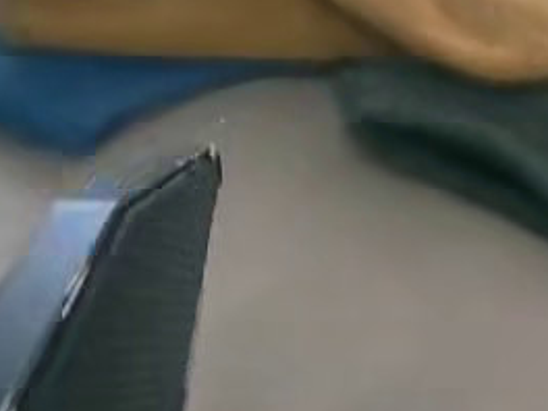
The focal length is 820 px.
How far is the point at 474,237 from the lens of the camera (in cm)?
18.8

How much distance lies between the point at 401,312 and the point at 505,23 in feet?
0.280

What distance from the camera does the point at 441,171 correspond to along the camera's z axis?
7.79 inches

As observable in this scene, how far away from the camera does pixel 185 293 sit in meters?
0.094

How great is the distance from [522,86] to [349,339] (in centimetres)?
8.3

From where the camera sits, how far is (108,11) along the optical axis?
0.706ft

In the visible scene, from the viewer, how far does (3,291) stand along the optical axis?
0.240ft

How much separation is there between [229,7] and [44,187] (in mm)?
65

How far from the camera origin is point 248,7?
217 millimetres

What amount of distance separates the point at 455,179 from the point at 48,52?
108mm

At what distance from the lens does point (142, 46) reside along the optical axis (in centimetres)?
21.3

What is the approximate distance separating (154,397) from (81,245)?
0.018m

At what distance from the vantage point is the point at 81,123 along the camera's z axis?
0.202 meters

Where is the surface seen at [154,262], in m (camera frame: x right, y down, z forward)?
(-0.011, 0.005, 0.085)

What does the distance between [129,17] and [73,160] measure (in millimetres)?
39

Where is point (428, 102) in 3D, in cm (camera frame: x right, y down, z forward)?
(3.8, -2.5, 19.8)

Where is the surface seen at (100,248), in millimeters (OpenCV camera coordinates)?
(-15, 3, 75)

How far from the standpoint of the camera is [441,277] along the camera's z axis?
0.180m
